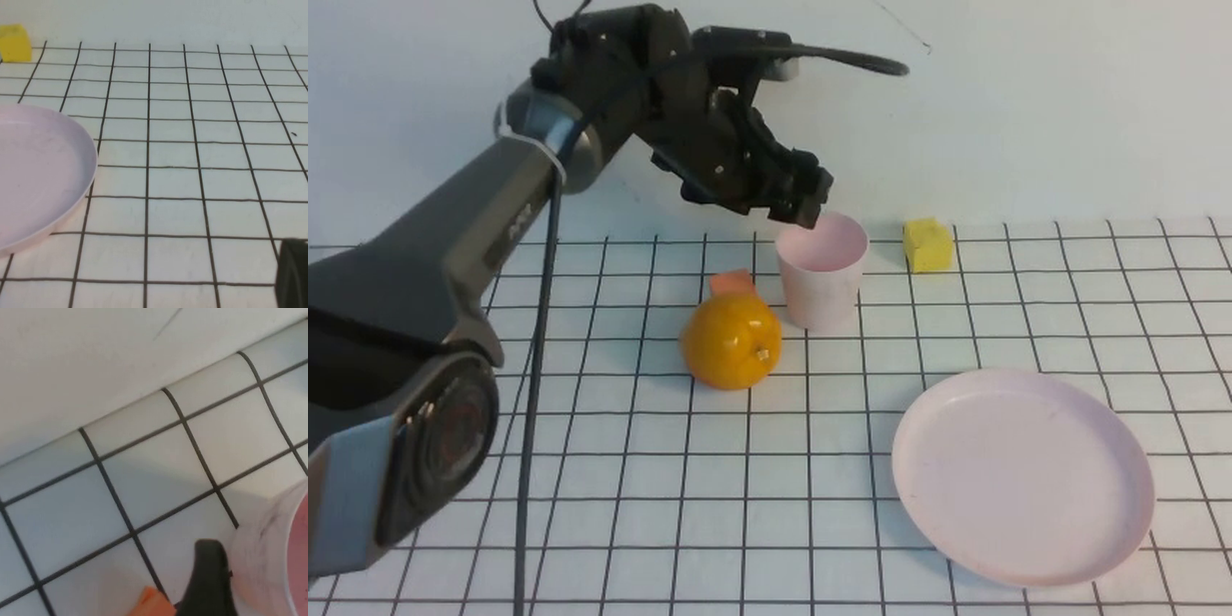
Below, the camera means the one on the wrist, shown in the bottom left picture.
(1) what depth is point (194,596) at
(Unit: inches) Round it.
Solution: 3 in from the camera.
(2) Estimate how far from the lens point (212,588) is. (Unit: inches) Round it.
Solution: 3 in or so.
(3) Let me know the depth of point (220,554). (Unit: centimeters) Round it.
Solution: 10 cm from the camera.
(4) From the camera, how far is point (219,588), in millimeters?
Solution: Estimated at 87 mm.
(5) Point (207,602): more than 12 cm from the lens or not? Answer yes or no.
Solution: no
